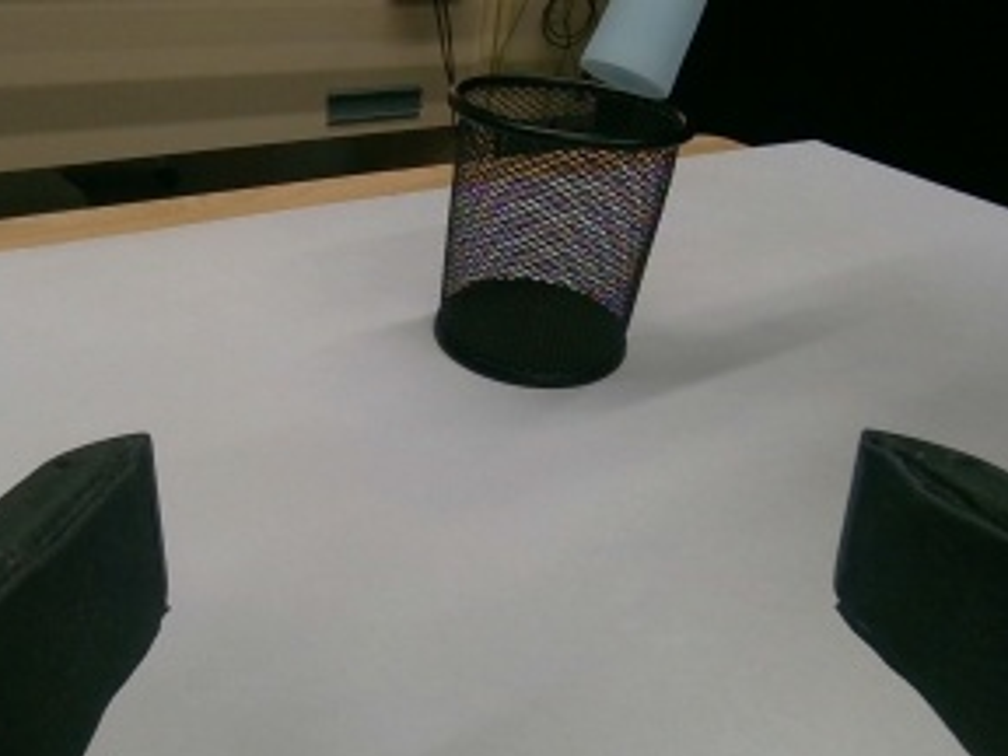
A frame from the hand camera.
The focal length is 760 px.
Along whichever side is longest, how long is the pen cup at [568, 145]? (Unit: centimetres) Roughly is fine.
Around 12 centimetres, longest side.
